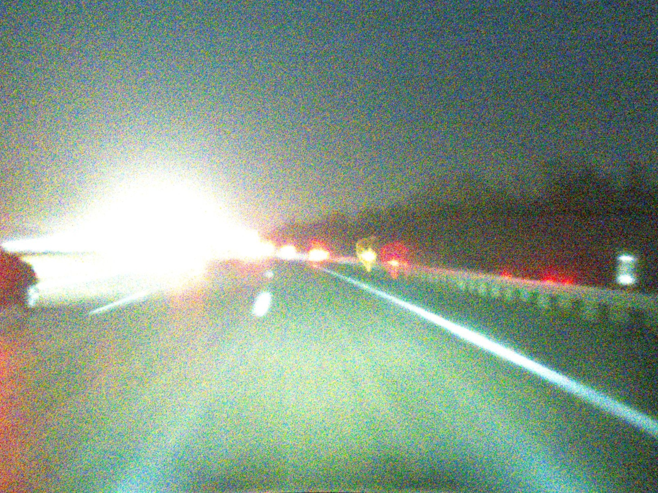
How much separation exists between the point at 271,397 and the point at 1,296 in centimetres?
855

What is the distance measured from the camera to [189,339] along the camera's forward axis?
10799 millimetres

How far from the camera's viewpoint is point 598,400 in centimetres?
681

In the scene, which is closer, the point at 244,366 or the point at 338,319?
the point at 244,366

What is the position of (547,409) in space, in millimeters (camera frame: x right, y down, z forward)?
(2099, 1493, 6396)

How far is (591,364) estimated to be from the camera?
29.1ft

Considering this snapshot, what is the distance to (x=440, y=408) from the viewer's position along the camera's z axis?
6.34 meters

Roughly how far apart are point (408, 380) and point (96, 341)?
526 cm

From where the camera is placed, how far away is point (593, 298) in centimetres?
1462

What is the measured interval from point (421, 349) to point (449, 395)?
304 centimetres

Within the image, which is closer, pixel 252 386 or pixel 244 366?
pixel 252 386

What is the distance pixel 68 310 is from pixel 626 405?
1163 centimetres

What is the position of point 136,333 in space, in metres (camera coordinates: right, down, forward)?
(-3.32, 1.43, 11.42)

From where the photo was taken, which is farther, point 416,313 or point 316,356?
point 416,313

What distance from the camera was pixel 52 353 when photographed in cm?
930

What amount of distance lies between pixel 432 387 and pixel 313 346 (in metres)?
3.17

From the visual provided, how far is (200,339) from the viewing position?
10.8m

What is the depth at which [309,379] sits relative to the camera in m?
7.67

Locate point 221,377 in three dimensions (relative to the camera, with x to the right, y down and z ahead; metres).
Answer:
(-1.25, 1.46, 7.73)

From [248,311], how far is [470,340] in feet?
21.3

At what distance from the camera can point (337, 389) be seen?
7124 millimetres

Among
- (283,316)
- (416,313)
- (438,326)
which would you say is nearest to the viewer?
(438,326)

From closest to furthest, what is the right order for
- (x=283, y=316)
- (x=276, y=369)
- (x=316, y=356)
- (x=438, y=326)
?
1. (x=276, y=369)
2. (x=316, y=356)
3. (x=438, y=326)
4. (x=283, y=316)
